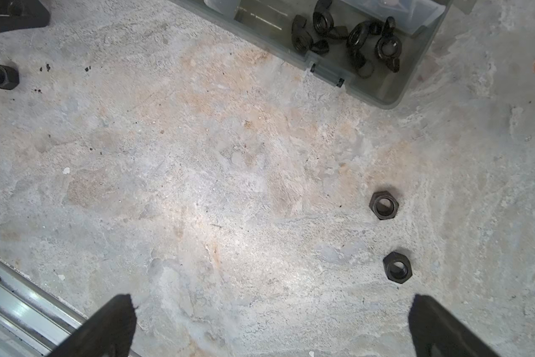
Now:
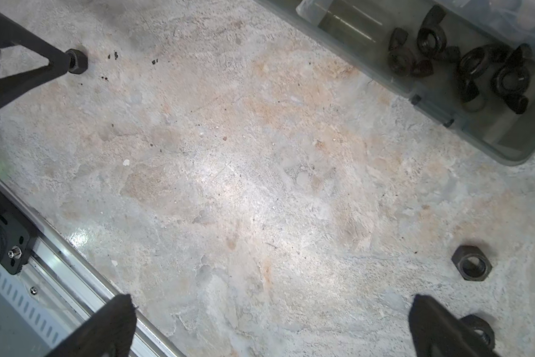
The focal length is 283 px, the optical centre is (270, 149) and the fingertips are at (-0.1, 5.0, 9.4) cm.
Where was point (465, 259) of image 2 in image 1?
[377, 201]
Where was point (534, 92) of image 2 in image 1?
[404, 54]
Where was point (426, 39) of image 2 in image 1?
[319, 21]
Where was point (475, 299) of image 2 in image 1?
[393, 238]
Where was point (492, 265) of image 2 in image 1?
[400, 204]
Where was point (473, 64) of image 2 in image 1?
[356, 37]
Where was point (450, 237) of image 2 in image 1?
[365, 187]
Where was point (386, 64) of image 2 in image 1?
[291, 45]
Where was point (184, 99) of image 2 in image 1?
[120, 100]
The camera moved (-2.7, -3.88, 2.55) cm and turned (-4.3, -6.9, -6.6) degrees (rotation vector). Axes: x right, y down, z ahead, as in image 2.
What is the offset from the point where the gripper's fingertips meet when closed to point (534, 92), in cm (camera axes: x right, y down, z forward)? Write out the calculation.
Same point in image 1: (404, 54)
Lens distortion: small
With the camera's turn undone = (404, 54) rotated by (4.3, 6.9, 6.6) degrees = (466, 42)
Parallax in x = 466 − 534 = -68 px
Pixels from centre = 466 − 270 = 196 px
Depth = (focal length × move right − pixels from centre × move ahead) ÷ parallax = (283 × (-2.7) − 196 × 2.55) ÷ (-68) = (-764.1 − 499.8) ÷ (-68) = -1263.9 ÷ (-68) = 18.6 cm
Right of the camera ≈ 17.4 cm
Down from the camera ≈ -3.5 cm
From the fingertips = (right, down, depth) − fingertips = (17.4, -3.5, 18.6) − (-0.1, 5.0, 9.4) = (17.5, -8.5, 9.2) cm
Would the fingertips close on that exact spot? no
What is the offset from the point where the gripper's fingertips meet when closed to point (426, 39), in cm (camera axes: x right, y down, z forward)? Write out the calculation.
Same point in image 1: (319, 21)
Lens distortion: small
With the camera's turn undone = (319, 21) rotated by (4.3, 6.9, 6.6) degrees = (375, -1)
Parallax in x = 375 − 426 = -51 px
Pixels from centre = 375 − 270 = 105 px
Depth = (focal length × move right − pixels from centre × move ahead) ÷ parallax = (283 × (-2.7) − 105 × 2.55) ÷ (-51) = (-764.1 − 267.75) ÷ (-51) = -1031.85 ÷ (-51) = 20.2 cm
Right of the camera ≈ 11.2 cm
Down from the camera ≈ -7.4 cm
From the fingertips = (right, down, depth) − fingertips = (11.2, -7.4, 20.2) − (-0.1, 5.0, 9.4) = (11.3, -12.4, 10.8) cm
Would the fingertips close on that exact spot? no
